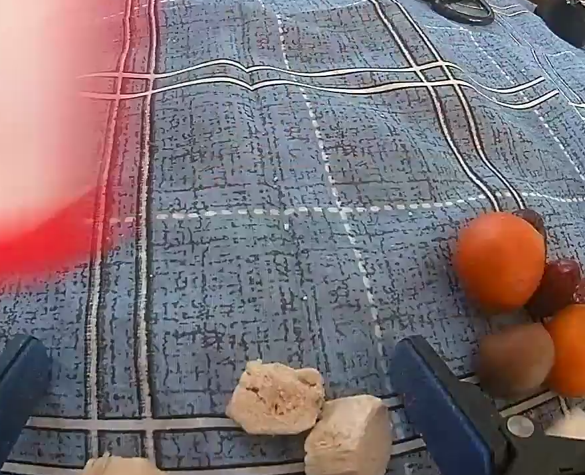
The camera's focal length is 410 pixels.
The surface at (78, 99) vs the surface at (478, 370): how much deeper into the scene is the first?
1.8 inches.

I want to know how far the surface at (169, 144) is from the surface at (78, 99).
2.2 inches.

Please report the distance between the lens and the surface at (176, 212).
5.4 inches.

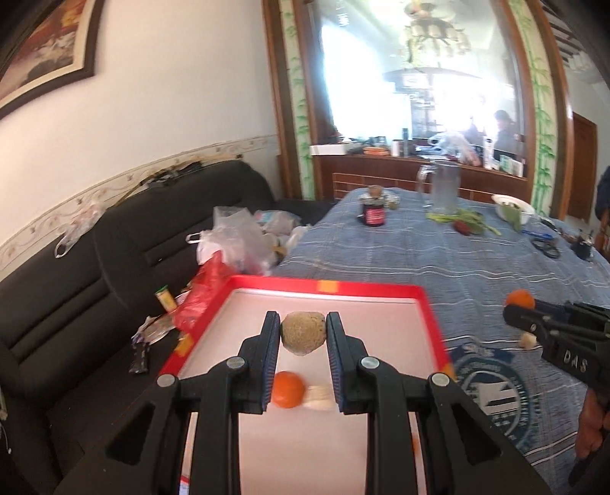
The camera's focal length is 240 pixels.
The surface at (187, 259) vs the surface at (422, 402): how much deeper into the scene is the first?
34.1 inches.

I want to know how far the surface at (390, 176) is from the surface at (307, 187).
26.8 inches.

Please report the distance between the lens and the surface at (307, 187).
63.5 inches.

